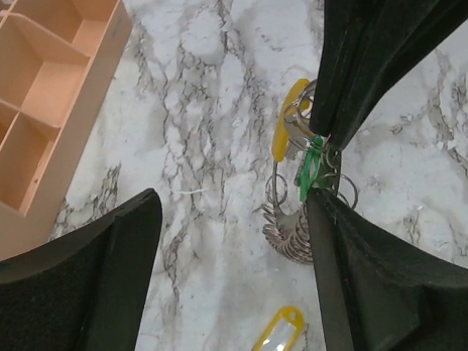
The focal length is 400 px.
- If you index the photo as a matrix with rows counted from the top, does the yellow tag at (277, 345) sit in an earlier row than the green tag at (310, 168)?
- No.
- Reading the photo row by row from the bottom, which of the yellow tag at (277, 345) or the green tag at (310, 168) would you reach first?
- The yellow tag.
